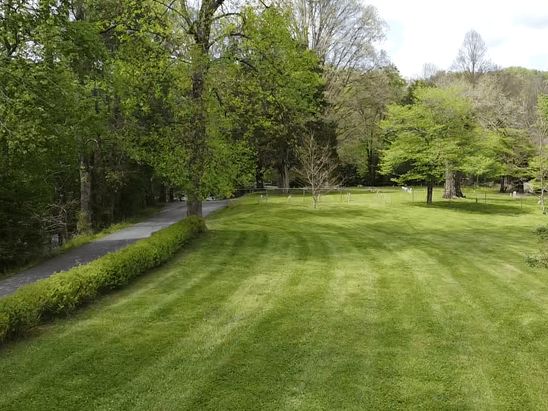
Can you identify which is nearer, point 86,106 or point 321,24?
point 86,106

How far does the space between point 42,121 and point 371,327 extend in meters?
10.0

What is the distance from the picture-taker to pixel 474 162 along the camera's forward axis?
26.7 m

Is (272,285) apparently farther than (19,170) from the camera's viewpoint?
No

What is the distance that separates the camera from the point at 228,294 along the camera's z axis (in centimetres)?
851

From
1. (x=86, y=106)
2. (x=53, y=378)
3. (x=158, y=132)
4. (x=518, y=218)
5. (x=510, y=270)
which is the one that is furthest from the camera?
(x=518, y=218)

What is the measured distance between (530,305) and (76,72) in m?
16.5

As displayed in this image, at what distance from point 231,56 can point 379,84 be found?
31.3 m

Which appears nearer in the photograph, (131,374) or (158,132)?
(131,374)

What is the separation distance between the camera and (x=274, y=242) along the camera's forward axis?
14650mm

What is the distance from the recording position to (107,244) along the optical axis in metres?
14.7

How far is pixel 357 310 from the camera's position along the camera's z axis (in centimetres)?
745

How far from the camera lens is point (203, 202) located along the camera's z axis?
3389cm

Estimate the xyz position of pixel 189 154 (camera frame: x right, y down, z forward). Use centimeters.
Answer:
(-292, -176, 1449)

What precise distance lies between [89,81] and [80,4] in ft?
23.0

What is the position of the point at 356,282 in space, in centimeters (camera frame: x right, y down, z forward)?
(193, 179, 938)

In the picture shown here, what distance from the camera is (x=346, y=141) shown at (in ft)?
164

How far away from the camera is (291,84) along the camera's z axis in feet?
48.6

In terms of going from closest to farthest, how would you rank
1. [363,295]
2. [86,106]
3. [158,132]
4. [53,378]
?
[53,378] < [363,295] < [86,106] < [158,132]

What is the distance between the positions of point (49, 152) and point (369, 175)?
44.0 meters

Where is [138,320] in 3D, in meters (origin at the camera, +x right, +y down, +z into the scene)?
(-2.24, 1.91, 6.99)

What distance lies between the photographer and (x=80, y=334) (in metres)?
6.39

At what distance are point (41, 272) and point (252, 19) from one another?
10.3 metres
